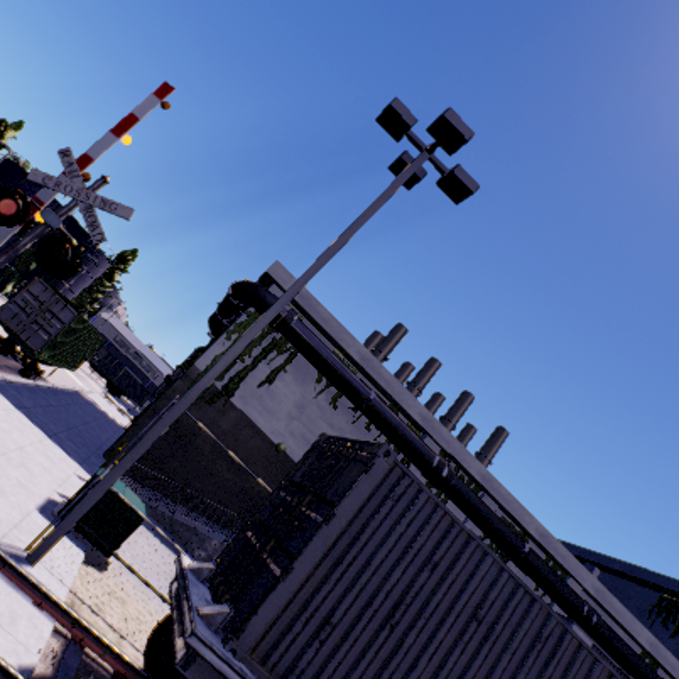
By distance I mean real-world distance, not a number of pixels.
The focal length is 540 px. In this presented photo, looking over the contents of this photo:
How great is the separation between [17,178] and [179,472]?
56.9 metres

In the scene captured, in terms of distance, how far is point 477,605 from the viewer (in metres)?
6.59

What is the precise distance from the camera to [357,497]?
6.20 meters

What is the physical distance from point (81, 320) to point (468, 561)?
67.1ft

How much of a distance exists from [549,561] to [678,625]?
12.6 metres

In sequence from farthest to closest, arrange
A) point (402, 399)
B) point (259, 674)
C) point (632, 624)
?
point (632, 624) > point (402, 399) > point (259, 674)

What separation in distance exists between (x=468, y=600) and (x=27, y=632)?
5.05m

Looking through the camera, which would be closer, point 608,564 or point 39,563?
point 39,563

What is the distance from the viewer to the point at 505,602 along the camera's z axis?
6.72 meters

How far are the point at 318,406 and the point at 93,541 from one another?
14.6 meters

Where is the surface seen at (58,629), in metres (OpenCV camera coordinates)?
(-3.64, 3.69, 7.09)

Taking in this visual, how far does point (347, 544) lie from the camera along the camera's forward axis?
20.3 feet

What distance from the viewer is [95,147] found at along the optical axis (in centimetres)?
1025

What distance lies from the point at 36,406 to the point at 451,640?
55.7 ft

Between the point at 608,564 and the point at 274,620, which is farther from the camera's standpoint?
the point at 608,564

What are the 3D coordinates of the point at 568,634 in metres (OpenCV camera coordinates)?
(2.74, 3.52, 6.91)

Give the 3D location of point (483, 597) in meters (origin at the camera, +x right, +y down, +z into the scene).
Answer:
(1.67, 2.98, 6.63)

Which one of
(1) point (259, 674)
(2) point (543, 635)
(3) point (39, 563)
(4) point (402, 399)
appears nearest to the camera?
(1) point (259, 674)

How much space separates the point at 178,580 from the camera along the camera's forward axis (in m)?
7.03

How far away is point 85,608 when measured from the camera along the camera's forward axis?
27.8ft

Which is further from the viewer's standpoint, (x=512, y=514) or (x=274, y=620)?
(x=512, y=514)

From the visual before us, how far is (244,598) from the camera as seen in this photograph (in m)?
6.28

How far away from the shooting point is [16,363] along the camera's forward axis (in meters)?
25.5
